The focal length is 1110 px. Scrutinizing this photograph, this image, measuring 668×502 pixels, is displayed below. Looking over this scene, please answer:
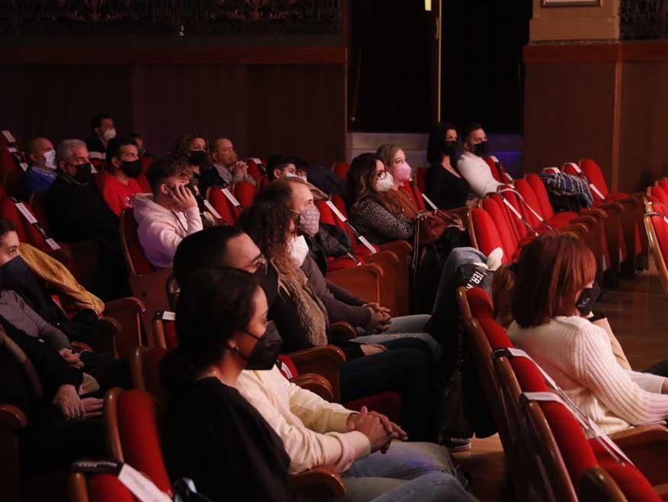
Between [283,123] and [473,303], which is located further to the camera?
[283,123]

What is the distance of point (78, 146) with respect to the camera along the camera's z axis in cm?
588

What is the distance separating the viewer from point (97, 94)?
11379mm

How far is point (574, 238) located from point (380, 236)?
10.1ft

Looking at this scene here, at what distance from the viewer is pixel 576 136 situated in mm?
10349

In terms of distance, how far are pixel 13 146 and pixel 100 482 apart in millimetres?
8130

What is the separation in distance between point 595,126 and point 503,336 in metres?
8.04

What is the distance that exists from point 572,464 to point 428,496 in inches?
18.6

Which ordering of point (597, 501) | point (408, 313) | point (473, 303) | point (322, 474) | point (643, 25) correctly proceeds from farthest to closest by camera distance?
1. point (643, 25)
2. point (408, 313)
3. point (473, 303)
4. point (322, 474)
5. point (597, 501)

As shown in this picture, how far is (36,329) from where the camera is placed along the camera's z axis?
3720mm

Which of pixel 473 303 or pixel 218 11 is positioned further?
pixel 218 11

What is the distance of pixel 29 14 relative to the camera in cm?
1115

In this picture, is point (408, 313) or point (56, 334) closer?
point (56, 334)

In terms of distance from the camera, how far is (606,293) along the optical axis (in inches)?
294

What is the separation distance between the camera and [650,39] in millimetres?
10115

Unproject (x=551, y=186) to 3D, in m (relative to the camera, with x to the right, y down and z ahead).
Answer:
(1.56, -0.46, 7.96)

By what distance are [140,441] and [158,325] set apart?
40.5 inches

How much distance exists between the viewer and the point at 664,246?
4.33 metres

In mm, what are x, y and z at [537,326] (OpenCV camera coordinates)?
(534, 197, 2913)

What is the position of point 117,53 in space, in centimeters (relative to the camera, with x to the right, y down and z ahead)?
(-216, -197, 1105)

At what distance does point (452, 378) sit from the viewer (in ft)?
12.8

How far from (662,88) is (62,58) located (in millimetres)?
5873

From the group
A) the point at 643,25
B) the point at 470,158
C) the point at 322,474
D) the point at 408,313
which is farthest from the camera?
the point at 643,25
